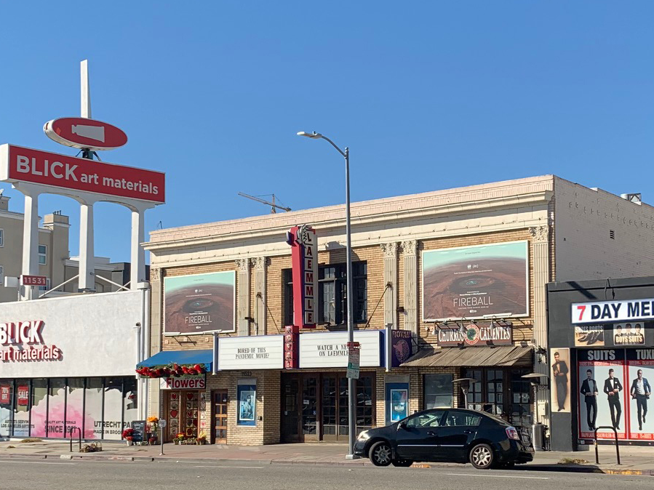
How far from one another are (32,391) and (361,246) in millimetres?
18925

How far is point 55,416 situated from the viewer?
43972 millimetres

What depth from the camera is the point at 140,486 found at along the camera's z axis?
777 inches

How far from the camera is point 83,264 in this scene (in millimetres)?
47150

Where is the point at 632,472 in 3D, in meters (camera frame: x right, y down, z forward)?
(7.10, 5.28, 22.43)

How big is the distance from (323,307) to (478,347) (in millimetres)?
6601

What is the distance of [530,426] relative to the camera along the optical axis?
29.7 metres

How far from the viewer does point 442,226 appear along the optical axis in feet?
106

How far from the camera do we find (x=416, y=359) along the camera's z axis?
3192cm

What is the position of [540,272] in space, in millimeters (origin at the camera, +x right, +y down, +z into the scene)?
(6542, 844, 30181)

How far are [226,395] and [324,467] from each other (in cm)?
1299

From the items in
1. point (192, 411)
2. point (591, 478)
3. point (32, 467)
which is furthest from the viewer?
point (192, 411)

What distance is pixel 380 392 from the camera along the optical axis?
1311 inches

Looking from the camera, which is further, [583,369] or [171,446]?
[171,446]

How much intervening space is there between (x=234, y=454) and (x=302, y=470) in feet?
27.1

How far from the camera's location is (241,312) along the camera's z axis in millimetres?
37959

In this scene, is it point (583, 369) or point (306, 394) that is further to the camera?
point (306, 394)

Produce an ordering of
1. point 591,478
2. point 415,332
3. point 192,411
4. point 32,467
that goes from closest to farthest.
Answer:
point 591,478 < point 32,467 < point 415,332 < point 192,411

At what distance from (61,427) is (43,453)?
7025 mm

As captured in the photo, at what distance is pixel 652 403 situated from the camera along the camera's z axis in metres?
27.8

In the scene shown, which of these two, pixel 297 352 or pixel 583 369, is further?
pixel 297 352

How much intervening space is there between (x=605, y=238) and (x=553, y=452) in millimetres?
8503

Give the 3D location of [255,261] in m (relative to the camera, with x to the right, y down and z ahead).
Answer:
(-2.63, 0.65, 37.79)
